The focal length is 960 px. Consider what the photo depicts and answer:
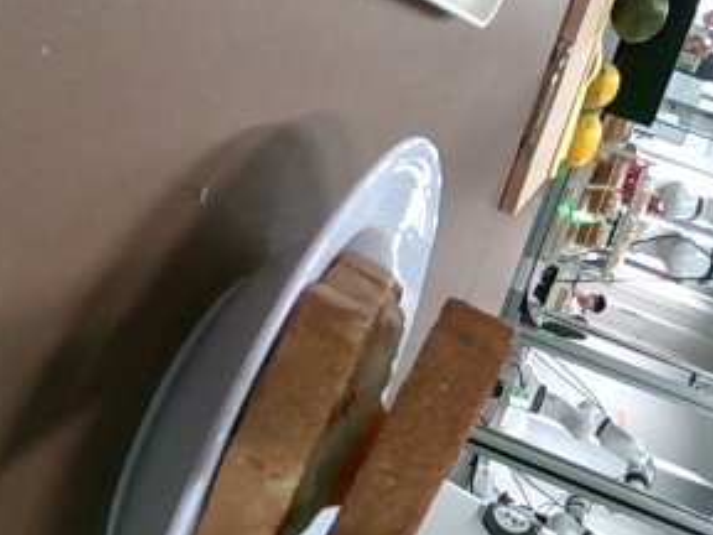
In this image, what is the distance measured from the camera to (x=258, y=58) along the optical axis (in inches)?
9.33

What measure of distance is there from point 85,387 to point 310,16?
0.114 m

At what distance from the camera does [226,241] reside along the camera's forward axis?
10.32 inches

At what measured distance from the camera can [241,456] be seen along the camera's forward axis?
0.220 metres

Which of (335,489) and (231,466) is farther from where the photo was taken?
(335,489)

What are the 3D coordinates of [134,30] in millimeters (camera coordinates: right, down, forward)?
(-40, -43, 179)

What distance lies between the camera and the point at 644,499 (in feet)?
5.003

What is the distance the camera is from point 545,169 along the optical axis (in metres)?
1.100

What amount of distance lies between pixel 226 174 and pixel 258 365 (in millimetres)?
62

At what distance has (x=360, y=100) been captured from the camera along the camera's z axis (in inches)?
13.27

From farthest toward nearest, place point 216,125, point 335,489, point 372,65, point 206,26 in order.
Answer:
point 372,65, point 335,489, point 216,125, point 206,26

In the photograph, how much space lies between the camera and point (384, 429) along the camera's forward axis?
0.224 m

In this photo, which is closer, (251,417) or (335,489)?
(251,417)

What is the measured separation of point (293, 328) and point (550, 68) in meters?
0.725

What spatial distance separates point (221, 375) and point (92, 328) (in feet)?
0.098

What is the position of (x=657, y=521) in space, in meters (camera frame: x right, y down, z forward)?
(0.488, 0.411, 1.517)

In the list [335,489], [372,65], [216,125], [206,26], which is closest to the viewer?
[206,26]

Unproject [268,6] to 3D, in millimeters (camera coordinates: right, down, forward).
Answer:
(-21, -62, 232)

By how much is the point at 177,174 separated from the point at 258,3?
45mm

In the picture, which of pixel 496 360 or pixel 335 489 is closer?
pixel 496 360

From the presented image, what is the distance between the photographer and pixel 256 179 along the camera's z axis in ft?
0.876

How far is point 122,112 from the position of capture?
7.33 inches
